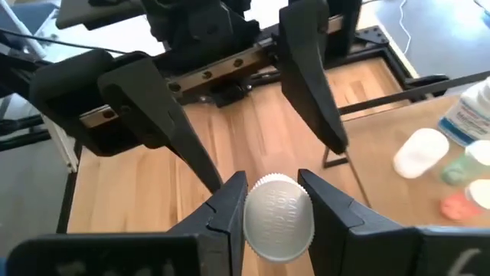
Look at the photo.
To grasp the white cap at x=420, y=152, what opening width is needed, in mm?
38 mm
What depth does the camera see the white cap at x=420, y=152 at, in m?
0.241 m
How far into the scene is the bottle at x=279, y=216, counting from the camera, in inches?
3.2 in
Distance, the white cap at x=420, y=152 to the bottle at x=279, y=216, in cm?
22.4 cm
